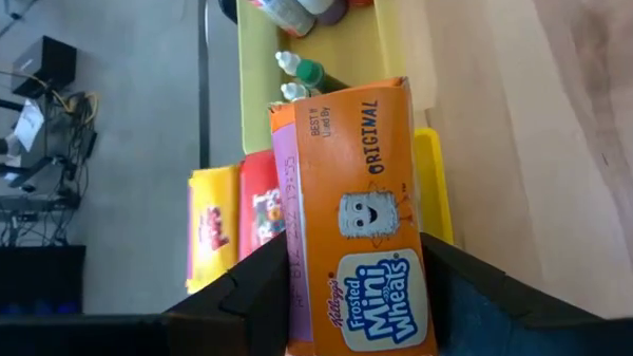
**Question:** From this vantage point, how far off is the spot at pixel (51, 202) in m?
**Answer:** It's about 2.354 m away.

**Question:** Let me know the depth of the orange cereal box located at (356, 235). (in m)
**Answer:** 0.080 m, roughly.

**Question:** Pick the nearer of the spot at pixel (395, 322) and the spot at pixel (630, 288).
**Answer:** The spot at pixel (395, 322) is in front.

